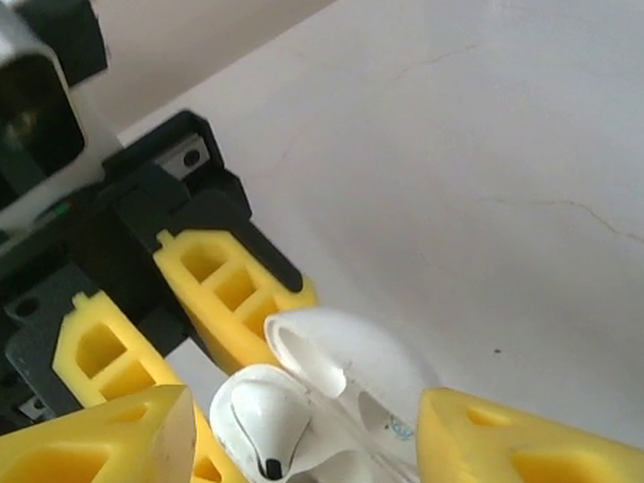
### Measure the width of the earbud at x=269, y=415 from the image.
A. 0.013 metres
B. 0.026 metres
A

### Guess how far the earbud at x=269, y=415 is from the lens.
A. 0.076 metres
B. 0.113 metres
B

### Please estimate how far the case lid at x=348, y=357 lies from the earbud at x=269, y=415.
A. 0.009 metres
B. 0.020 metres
B

